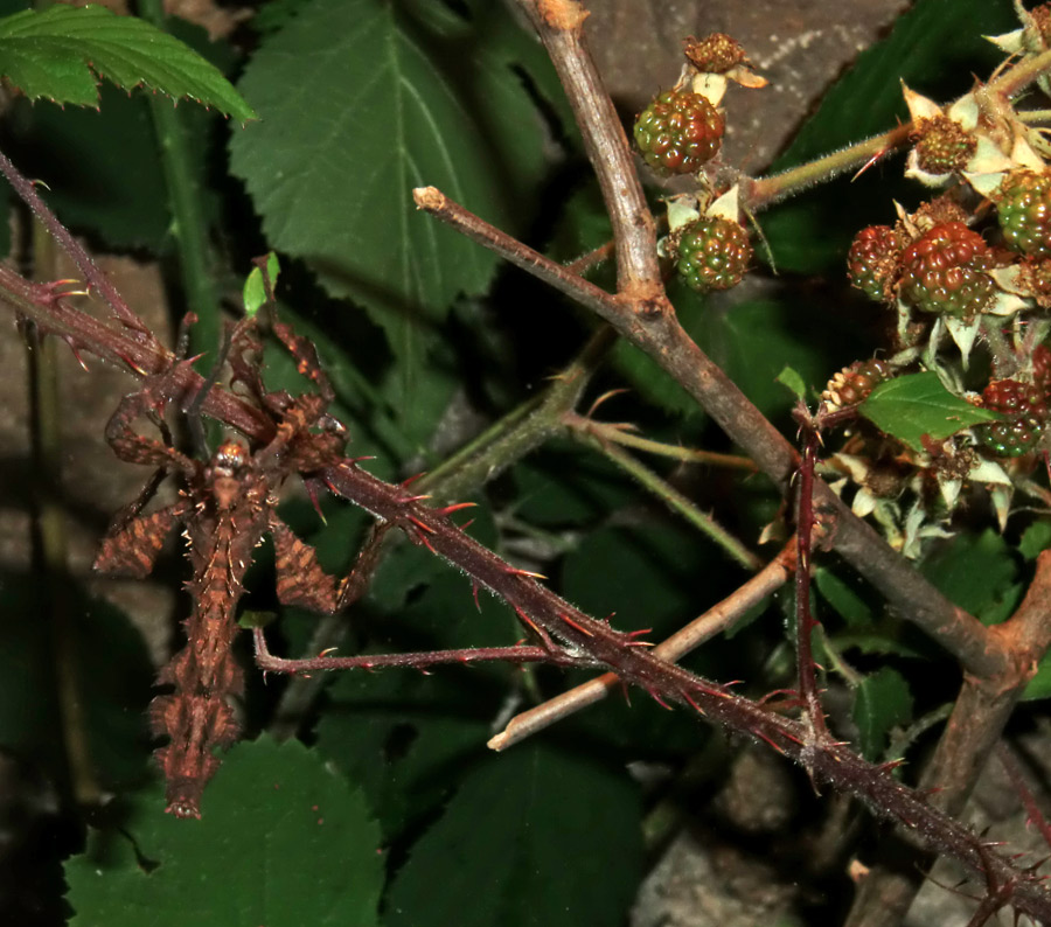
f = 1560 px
Input: If you measured from the camera, would the thin brown branch located at (x=750, y=439) or the surface at (x=751, y=795) be closer?
Output: the thin brown branch located at (x=750, y=439)
Input: Give me the direct distance from the bramble stem located at (x=413, y=659) to the thin brown branch located at (x=750, y=439). No need to be exact.
Output: approximately 6 cm
Input: What's the distance between the red blackberry located at (x=947, y=271) and the surface at (x=695, y=140)? No need to be exact.
Output: approximately 4 cm
Input: is the surface at (x=568, y=785) further away than 20 cm from cam
Reply YES or NO.
Output: YES
Input: Estimate depth: the red blackberry located at (x=947, y=271). No need to be exact.
Output: approximately 20 cm
Input: Range to the bramble stem located at (x=413, y=659)? No need to be exact.
Output: approximately 20 cm
Input: Which is farther out, the surface at (x=402, y=792) or the surface at (x=695, y=140)?
Output: the surface at (x=402, y=792)
Input: The surface at (x=402, y=792) from the surface at (x=751, y=795), distance? No need to be exact.
Output: approximately 8 cm
